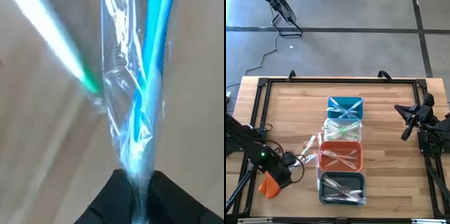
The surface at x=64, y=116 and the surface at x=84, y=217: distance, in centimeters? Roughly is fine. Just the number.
8
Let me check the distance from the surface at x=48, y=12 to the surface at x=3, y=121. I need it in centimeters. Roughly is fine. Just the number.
6
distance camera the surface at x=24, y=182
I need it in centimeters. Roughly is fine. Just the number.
15
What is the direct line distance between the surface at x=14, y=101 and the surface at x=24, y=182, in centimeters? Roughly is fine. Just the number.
4
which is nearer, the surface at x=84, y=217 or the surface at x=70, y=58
surface at x=84, y=217
